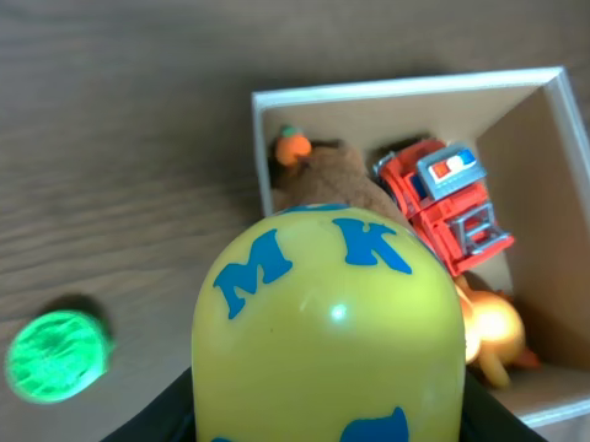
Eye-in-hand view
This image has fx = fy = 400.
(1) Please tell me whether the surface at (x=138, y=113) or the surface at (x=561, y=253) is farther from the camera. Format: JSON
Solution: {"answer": "surface at (x=138, y=113)"}
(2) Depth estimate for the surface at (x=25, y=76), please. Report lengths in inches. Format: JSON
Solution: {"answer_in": 12.1}
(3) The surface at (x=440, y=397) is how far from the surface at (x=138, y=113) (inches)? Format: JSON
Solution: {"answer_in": 12.1}
